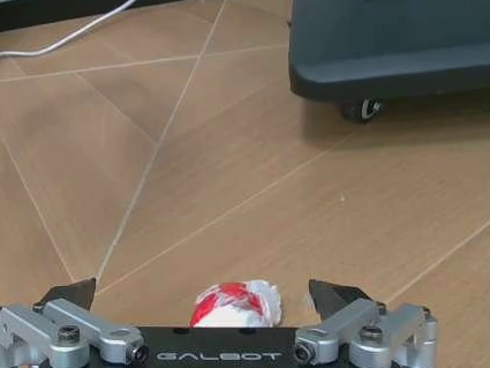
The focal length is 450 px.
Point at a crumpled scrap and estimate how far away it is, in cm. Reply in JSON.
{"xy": [235, 306], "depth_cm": 25.9}
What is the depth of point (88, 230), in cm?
41.0
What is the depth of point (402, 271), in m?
0.298
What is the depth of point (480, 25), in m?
0.342
